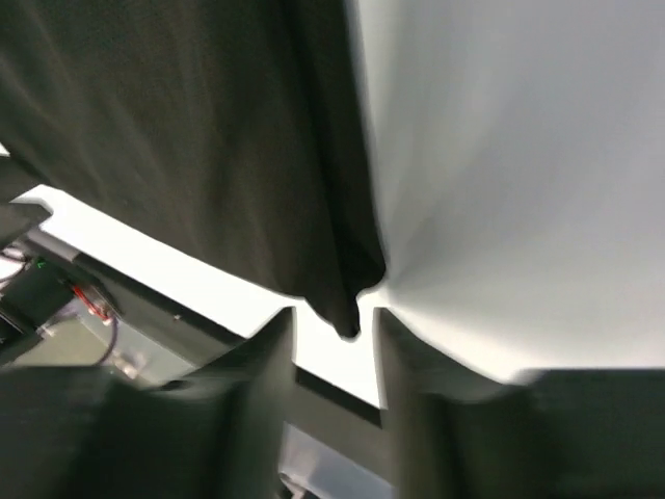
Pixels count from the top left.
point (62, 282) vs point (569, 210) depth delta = 378 millimeters.
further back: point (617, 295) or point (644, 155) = Point (617, 295).
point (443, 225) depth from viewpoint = 136 millimeters.
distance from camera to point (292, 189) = 142 millimeters.
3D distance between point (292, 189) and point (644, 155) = 99 millimeters.
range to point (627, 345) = 130 millimeters.
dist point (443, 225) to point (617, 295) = 54 millimeters.
